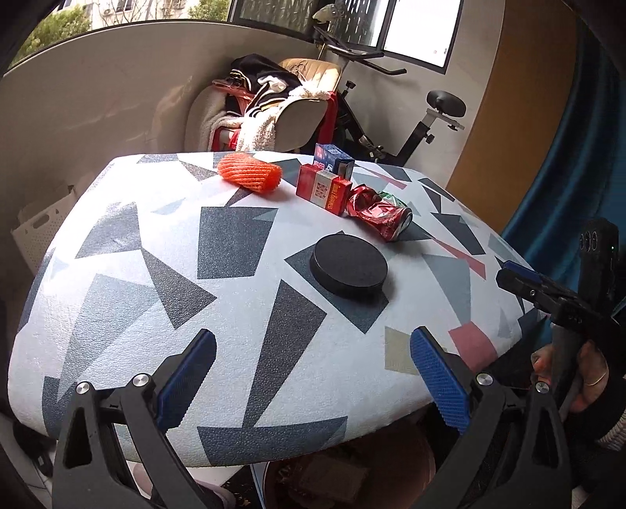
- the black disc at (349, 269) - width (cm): 9.1
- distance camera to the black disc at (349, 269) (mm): 266
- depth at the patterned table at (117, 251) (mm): 234
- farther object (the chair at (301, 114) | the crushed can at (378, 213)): chair
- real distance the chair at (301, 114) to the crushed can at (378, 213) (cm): 72.7
